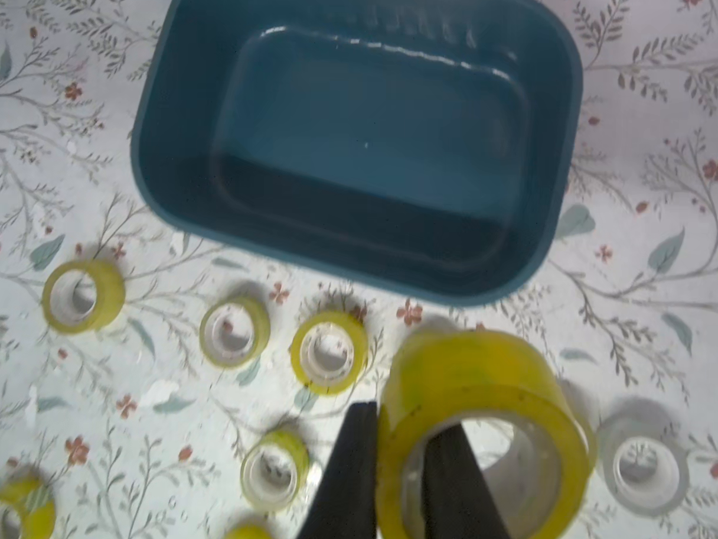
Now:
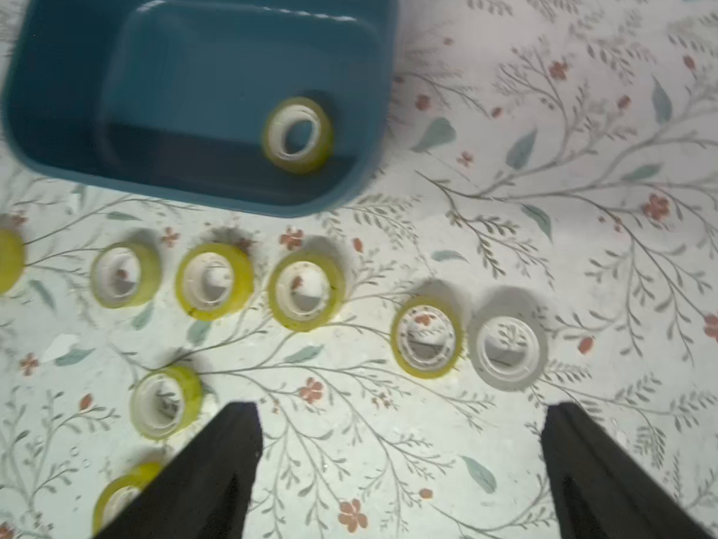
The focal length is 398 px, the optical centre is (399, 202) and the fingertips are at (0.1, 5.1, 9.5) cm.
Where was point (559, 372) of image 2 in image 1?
[688, 495]
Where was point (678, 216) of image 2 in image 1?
out of view
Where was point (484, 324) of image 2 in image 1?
[623, 441]
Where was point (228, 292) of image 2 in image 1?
[347, 367]
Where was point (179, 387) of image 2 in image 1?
[292, 460]
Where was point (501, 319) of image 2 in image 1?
[641, 439]
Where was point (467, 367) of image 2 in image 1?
[594, 478]
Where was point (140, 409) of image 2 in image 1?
[250, 477]
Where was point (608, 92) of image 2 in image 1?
out of view
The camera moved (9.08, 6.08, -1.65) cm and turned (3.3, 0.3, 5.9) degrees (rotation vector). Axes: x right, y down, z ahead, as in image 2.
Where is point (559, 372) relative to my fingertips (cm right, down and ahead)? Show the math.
Match in image 1: (688, 495)
Lens distortion: small
With the camera's turn undone = (688, 495) rotated by (-3.3, -0.3, -5.9) degrees = (728, 497)
Parallax in x = 728 - 559 = 169 px
Pixels from centre = 728 - 399 = 329 px
Depth = (focal length * move right - pixels from centre * move ahead) / parallax = (398 * 9.08 - 329 * (-1.65)) / 169 = (3613.84 - (-542.85)) / 169 = 4156.69 / 169 = 24.6 cm
Right of the camera: about 9.9 cm
Down from the camera: about 9.8 cm
From the fingertips = (right, down, depth) - fingertips = (9.9, 9.8, 24.6) - (0.1, 5.1, 9.5) = (9.8, 4.7, 15.1) cm
If I closed now, would that point be between the fingertips? no
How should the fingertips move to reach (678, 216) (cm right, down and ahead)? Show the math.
Match in image 1: out of view, so can't triangulate
Estimated depth: about 25.6 cm
Right of the camera = (x - centre x) * depth / focal length = (678 - 399) * 25.6 / 398 = 17.9 cm
Down from the camera = (y - centre y) * depth / focal length = (216 - 202) * 25.6 / 398 = 0.9 cm
From the fingertips = (right, down, depth) - fingertips = (17.9, 0.9, 25.6) - (0.1, 5.1, 9.5) = (17.8, -4.2, 16.1) cm
If I closed now, would that point be between the fingertips? no
